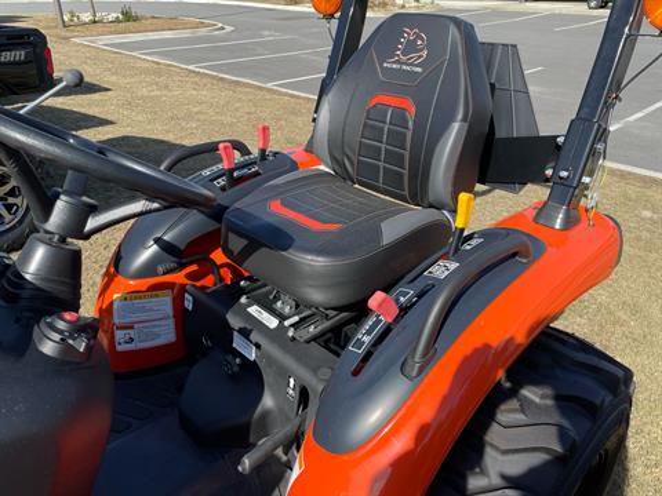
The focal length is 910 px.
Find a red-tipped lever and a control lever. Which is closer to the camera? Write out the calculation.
Red-tipped lever: pixel (228, 163), depth: about 232.8 cm
Control lever: pixel (271, 445), depth: about 185.4 cm
Compare the depths: 185.4 < 232.8
Closer to the camera: control lever
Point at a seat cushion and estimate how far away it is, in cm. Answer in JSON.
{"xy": [330, 239], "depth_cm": 204.5}
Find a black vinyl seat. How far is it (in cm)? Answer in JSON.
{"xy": [374, 168], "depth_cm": 239.0}
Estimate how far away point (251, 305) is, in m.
2.132
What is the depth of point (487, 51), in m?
2.304
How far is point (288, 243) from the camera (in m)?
2.025
